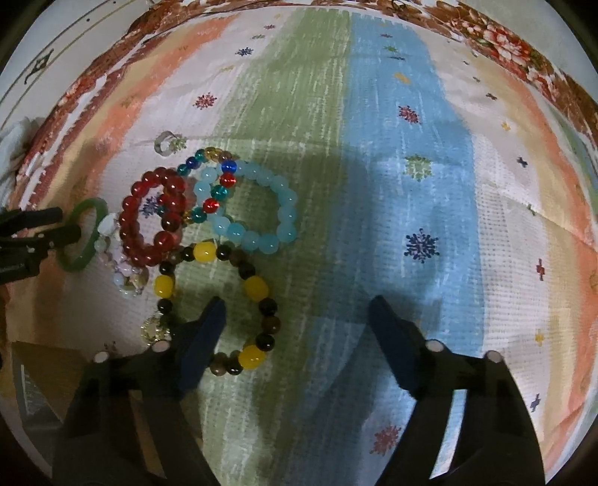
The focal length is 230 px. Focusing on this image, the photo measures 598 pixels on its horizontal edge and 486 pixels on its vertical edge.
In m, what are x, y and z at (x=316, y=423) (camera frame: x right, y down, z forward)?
(0.010, 0.099, 0.096)

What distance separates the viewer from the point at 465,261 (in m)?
0.120

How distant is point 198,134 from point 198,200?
0.223 ft

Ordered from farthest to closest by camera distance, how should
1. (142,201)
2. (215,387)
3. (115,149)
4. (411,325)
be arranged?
(115,149)
(142,201)
(215,387)
(411,325)

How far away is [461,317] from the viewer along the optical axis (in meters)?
0.108

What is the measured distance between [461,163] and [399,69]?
14.2 centimetres

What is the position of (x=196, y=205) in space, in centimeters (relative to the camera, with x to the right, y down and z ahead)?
(-7.0, -2.5, 14.4)

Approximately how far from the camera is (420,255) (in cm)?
12.3

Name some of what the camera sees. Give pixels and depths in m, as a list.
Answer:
- yellow beads (258, 288): 0.120 m
- striped cloth (373, 111): 0.163 m

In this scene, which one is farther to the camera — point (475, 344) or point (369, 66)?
point (369, 66)

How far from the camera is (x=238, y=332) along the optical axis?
0.118 m

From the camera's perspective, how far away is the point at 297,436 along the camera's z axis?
9.4 centimetres

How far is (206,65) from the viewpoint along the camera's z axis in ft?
0.684

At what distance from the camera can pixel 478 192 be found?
0.135 m

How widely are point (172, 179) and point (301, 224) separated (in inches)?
3.64

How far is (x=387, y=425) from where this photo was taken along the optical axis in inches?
3.54

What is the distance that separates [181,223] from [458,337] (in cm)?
18.5

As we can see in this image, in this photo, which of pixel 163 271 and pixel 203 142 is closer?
pixel 163 271
